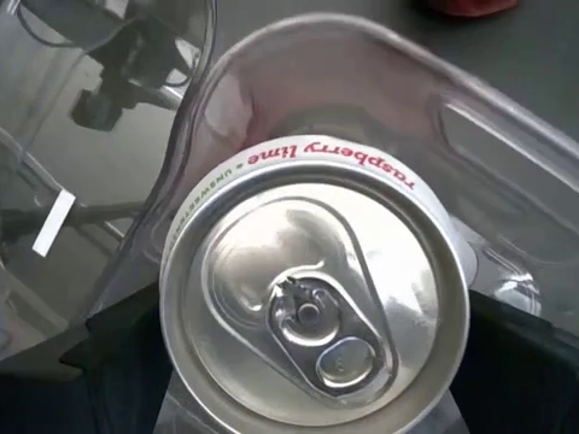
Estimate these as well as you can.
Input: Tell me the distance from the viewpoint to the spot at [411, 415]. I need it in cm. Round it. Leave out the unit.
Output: 7
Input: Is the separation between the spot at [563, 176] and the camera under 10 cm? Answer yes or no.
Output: no
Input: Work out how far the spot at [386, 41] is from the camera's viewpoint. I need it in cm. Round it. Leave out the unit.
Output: 19
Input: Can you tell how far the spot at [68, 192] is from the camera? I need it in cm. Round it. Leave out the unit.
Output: 21
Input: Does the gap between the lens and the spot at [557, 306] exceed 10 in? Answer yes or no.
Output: no
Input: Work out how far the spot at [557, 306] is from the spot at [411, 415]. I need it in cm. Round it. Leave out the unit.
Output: 16
